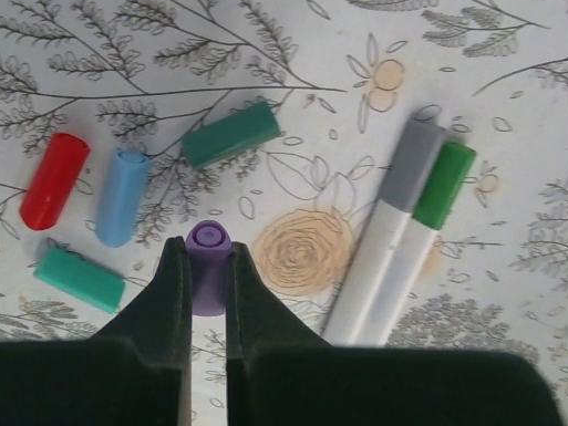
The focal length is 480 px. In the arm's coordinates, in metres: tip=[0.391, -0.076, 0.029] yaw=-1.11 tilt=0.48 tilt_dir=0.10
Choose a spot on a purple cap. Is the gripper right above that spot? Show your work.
Purple cap: at (207, 239)
Going straight down, the gripper lands at: (204, 219)
Offset right in the image ≈ -0.004 m
Offset up in the image ≈ 0.011 m (as if seen from straight overhead; perspective puts the point's pixel below the landing spot)
Image right, in the arm's axes = (cos(yaw), sin(yaw)) = (cos(-1.11), sin(-1.11)) = (0.445, -0.896)
Image up, in the arm's axes = (-sin(yaw), cos(yaw)) = (0.896, 0.445)
Move = offset right * image right + offset up * image up = -0.004 * (0.445, -0.896) + 0.011 * (0.896, 0.445) = (0.008, 0.008) m
Goal = tip + move = (0.391, -0.076) + (0.008, 0.008) = (0.399, -0.068) m
Distance to move = sqrt(0.008^2 + 0.008^2) = 0.011 m
Lined up (within 0.02 m)? 0.011 < 0.02, so yes
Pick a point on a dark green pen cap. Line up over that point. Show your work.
Dark green pen cap: at (247, 128)
Going straight down, the gripper lands at: (204, 219)
Offset right in the image ≈ 0.013 m
Offset up in the image ≈ 0.035 m
Image right, in the arm's axes = (cos(yaw), sin(yaw)) = (cos(-1.11), sin(-1.11)) = (0.445, -0.896)
Image up, in the arm's axes = (-sin(yaw), cos(yaw)) = (0.896, 0.445)
Move = offset right * image right + offset up * image up = 0.013 * (0.445, -0.896) + 0.035 * (0.896, 0.445) = (0.037, 0.004) m
Goal = tip + move = (0.391, -0.076) + (0.037, 0.004) = (0.428, -0.072) m
Distance to move = sqrt(0.037^2 + 0.004^2) = 0.037 m
Lined up already (within 0.02 m)? 0.037 >= 0.02, so no
